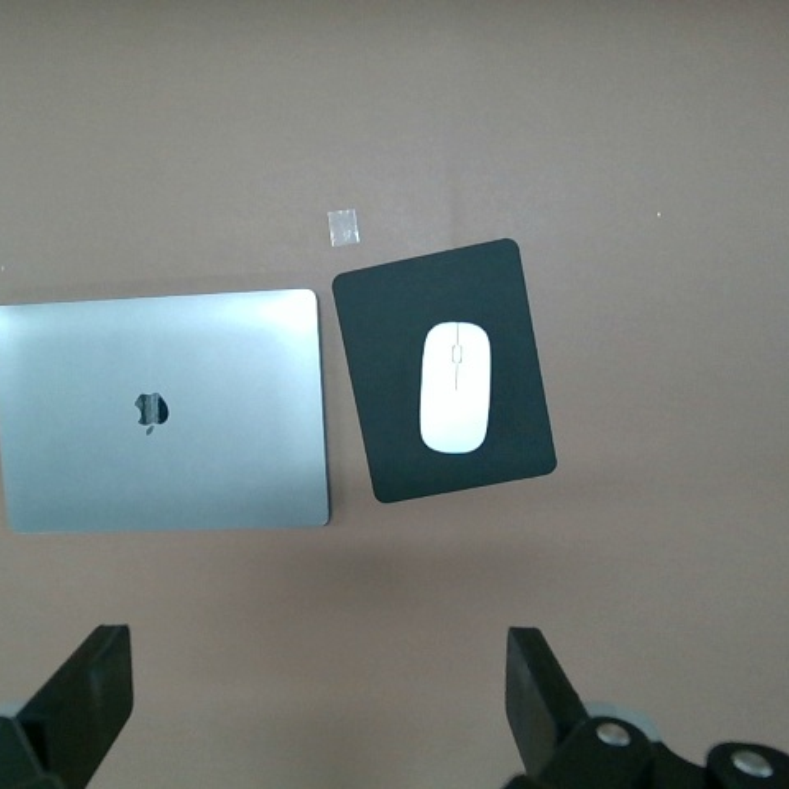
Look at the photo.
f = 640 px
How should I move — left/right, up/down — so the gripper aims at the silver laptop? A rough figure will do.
Left by 6 inches, then up by 1 inch.
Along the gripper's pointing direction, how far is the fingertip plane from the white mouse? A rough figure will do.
Approximately 16 inches.
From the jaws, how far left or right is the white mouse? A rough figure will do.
Right by 4 inches.
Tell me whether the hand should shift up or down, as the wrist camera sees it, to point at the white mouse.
Up.
